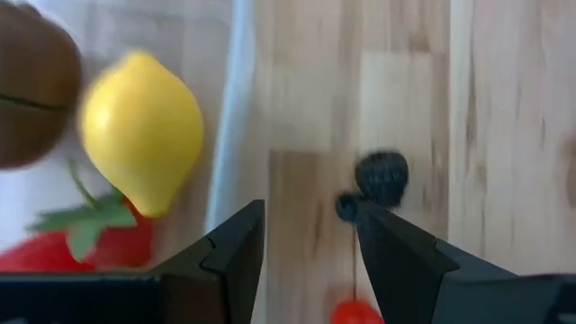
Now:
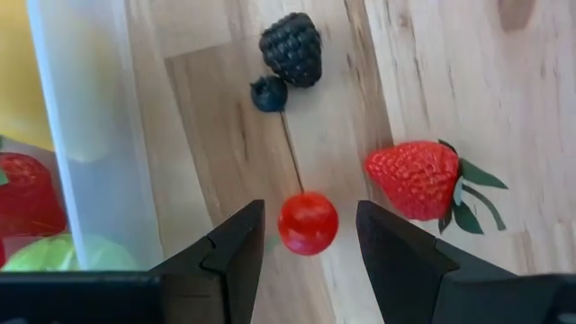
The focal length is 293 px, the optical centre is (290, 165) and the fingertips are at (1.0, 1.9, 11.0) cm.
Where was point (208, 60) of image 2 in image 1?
[306, 162]
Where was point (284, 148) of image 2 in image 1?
[349, 256]
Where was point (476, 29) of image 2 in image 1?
[543, 198]
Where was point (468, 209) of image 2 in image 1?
out of view
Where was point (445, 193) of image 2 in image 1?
out of view
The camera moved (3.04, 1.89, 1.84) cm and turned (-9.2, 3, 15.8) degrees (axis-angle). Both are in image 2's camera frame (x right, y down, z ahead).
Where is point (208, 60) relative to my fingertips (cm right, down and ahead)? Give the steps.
Same point in image 1: (306, 162)
Lens distortion: small
With the camera's turn undone = (306, 162) rotated by (9.2, -3, -15.8) degrees = (283, 113)
Shift in x = 283 - 208 = 75 px
Pixels from centre = 283 - 290 = -7 px
Depth = (focal length * move right - pixels from centre * move ahead) / shift = (293 * 3.04 - (-7) * 1.84) / 75 = (890.72 - (-12.88)) / 75 = 903.6 / 75 = 12.0 cm
Right of the camera = (x - centre x) * depth / focal length = (208 - 290) * 12.0 / 293 = -3.4 cm
Down from the camera = (y - centre y) * depth / focal length = (60 - 165) * 12.0 / 293 = -4.3 cm
Offset = (right, down, depth) - fingertips = (-3.4, -4.3, 12.0) - (1.0, 1.9, 11.0) = (-4.4, -6.2, 1.0) cm
Between the fingers? no
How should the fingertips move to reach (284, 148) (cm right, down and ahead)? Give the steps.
Same point in image 1: (349, 256)
Lens distortion: small
With the camera's turn undone = (349, 256) rotated by (9.2, -3, -15.8) degrees = (347, 190)
Shift in x = 347 - 284 = 63 px
Pixels from centre = 347 - 290 = 57 px
Depth = (focal length * move right - pixels from centre * move ahead) / shift = (293 * 3.04 - 57 * 1.84) / 63 = (890.72 - 104.88) / 63 = 785.84 / 63 = 12.5 cm
Right of the camera = (x - centre x) * depth / focal length = (284 - 290) * 12.5 / 293 = -0.3 cm
Down from the camera = (y - centre y) * depth / focal length = (148 - 165) * 12.5 / 293 = -0.7 cm
Offset = (right, down, depth) - fingertips = (-0.3, -0.7, 12.5) - (1.0, 1.9, 11.0) = (-1.3, -2.6, 1.5) cm
Between the fingers? no
